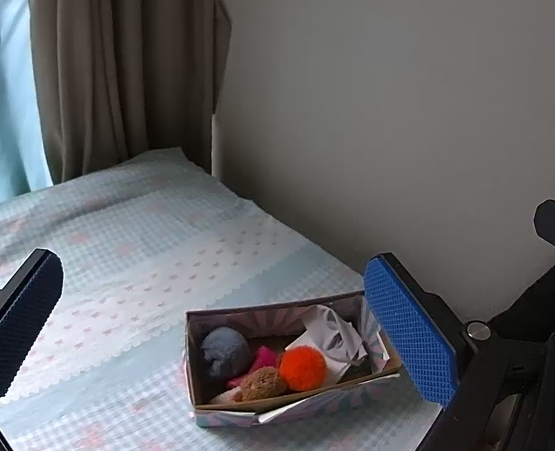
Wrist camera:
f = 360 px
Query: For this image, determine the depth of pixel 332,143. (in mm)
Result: roughly 866 mm
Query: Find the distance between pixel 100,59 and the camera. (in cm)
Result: roughly 79.5 cm
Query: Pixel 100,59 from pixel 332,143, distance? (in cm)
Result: roughly 64.3 cm
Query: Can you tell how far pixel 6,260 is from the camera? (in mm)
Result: roughly 652 mm
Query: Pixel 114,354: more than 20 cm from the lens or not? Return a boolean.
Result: true
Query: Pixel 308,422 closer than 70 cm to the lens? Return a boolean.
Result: true
